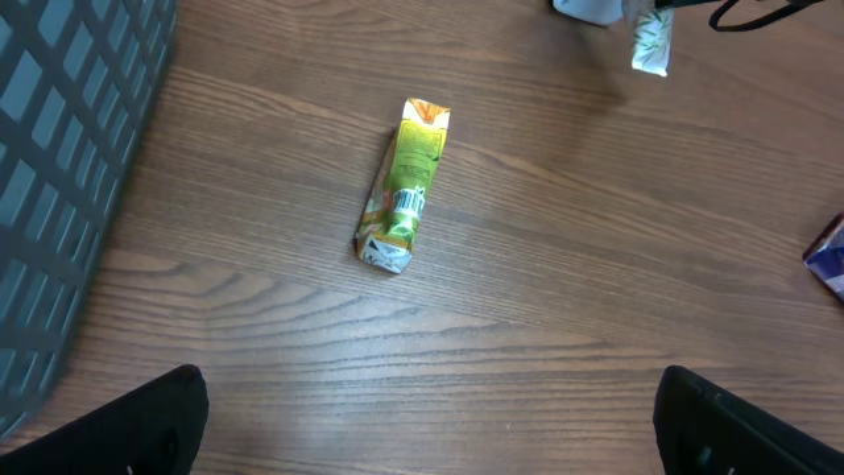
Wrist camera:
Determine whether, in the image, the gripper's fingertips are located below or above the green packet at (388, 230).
In the image, the gripper's fingertips are below the green packet at (388, 230).
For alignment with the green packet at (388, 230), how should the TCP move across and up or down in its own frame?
Move the gripper 0.025 metres to the left and 0.058 metres down.
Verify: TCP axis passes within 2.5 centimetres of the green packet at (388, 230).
nope
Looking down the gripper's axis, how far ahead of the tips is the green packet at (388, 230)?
0.209 metres along the approach axis.
